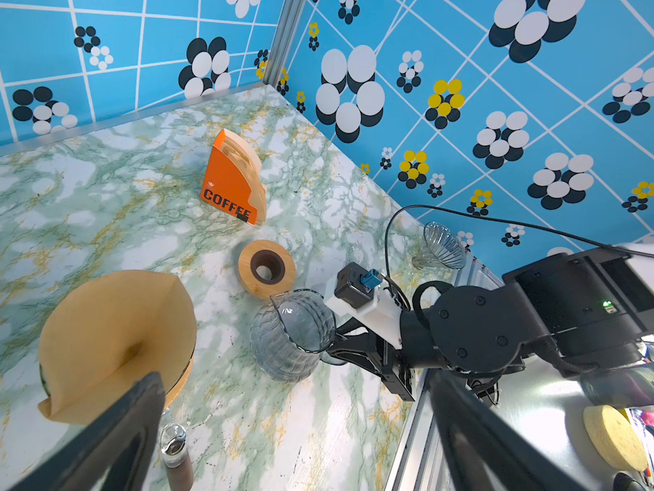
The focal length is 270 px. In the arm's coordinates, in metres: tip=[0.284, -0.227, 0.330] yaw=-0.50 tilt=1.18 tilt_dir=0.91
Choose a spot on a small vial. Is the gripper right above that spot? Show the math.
Small vial: at (177, 454)
Spot straight below the gripper: (193, 442)
Gap right in the picture ≈ -0.021 m
Gap up in the picture ≈ -0.013 m
Picture right, in the arm's axes = (cos(yaw), sin(yaw)) = (cos(-0.50), sin(-0.50)) = (0.878, -0.479)
Picture up, in the arm's axes = (-sin(yaw), cos(yaw)) = (0.479, 0.878)
Move = gap right · picture right + gap up · picture up = -0.021 · (0.878, -0.479) + (-0.013) · (0.479, 0.878) = (-0.025, -0.001) m
Target = tip + move = (0.284, -0.227) + (-0.025, -0.001) = (0.259, -0.228) m
Distance to move = √((-0.025)² + (-0.001)²) = 0.025 m
Lined up (within 0.02 m)? 0.025 ≥ 0.02, so no
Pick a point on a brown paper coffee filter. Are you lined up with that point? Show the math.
Brown paper coffee filter: at (116, 340)
Spot straight below the gripper: (193, 442)
Gap right in the picture ≈ -0.089 m
Gap up in the picture ≈ 0.057 m
Picture right, in the arm's axes = (cos(yaw), sin(yaw)) = (cos(-0.50), sin(-0.50)) = (0.878, -0.479)
Picture up, in the arm's axes = (-sin(yaw), cos(yaw)) = (0.479, 0.878)
Move = gap right · picture right + gap up · picture up = -0.089 · (0.878, -0.479) + 0.057 · (0.479, 0.878) = (-0.051, 0.093) m
Target = tip + move = (0.284, -0.227) + (-0.051, 0.093) = (0.233, -0.134) m
Distance to move = √((-0.051)² + 0.093²) = 0.106 m
Lined up (within 0.02 m)? 0.106 ≥ 0.02, so no
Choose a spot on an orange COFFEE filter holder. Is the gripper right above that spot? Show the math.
Orange COFFEE filter holder: at (226, 178)
Spot straight below the gripper: (193, 442)
Gap right in the picture ≈ -0.027 m, after correcting for the viewing angle (in raw pixels, the point is right of the landing spot)
Gap up in the picture ≈ 0.328 m
Picture right, in the arm's axes = (cos(yaw), sin(yaw)) = (cos(-0.50), sin(-0.50)) = (0.878, -0.479)
Picture up, in the arm's axes = (-sin(yaw), cos(yaw)) = (0.479, 0.878)
Move = gap right · picture right + gap up · picture up = -0.027 · (0.878, -0.479) + 0.328 · (0.479, 0.878) = (0.133, 0.301) m
Target = tip + move = (0.284, -0.227) + (0.133, 0.301) = (0.417, 0.074) m
Distance to move = √(0.133² + 0.301²) = 0.329 m
Lined up (within 0.02 m)? 0.329 ≥ 0.02, so no
